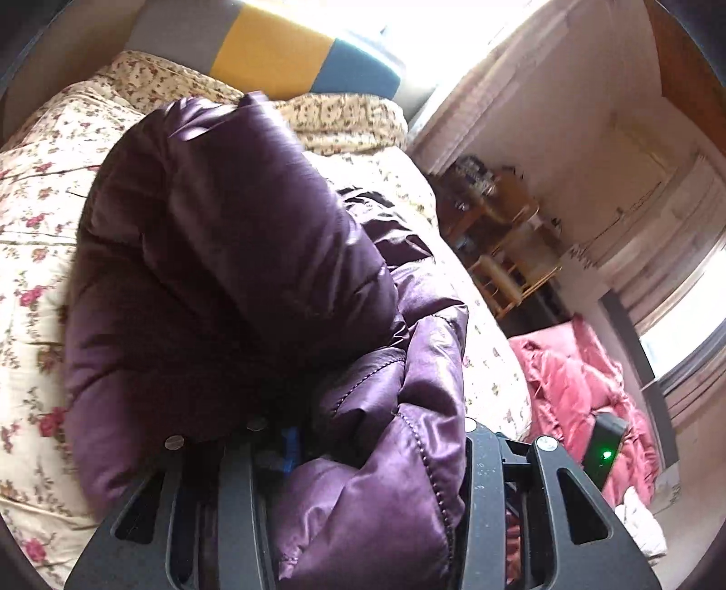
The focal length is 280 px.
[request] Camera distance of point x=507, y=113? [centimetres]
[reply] 136.0
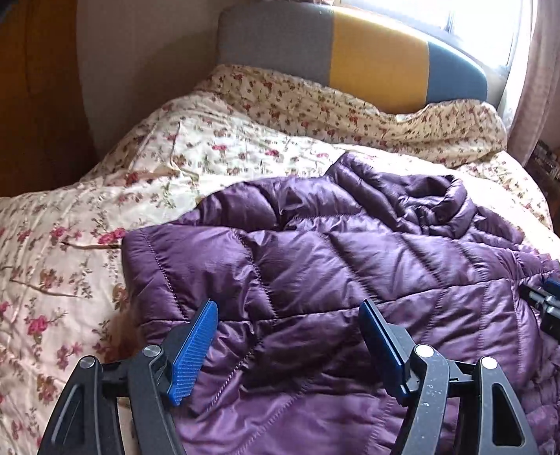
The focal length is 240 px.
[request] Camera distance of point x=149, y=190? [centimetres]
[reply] 24.1
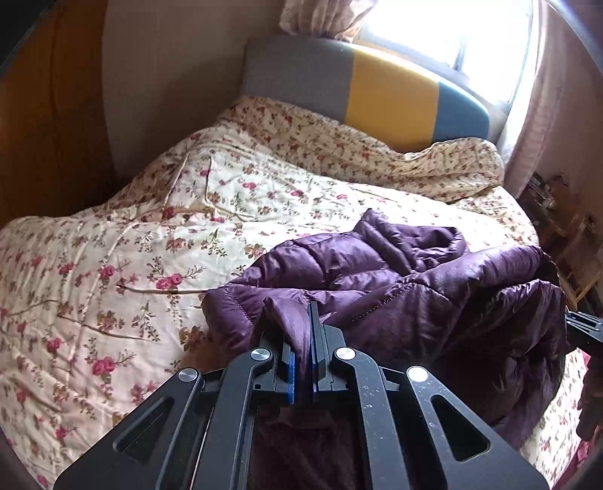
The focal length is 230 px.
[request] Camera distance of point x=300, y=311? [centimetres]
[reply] 10.5
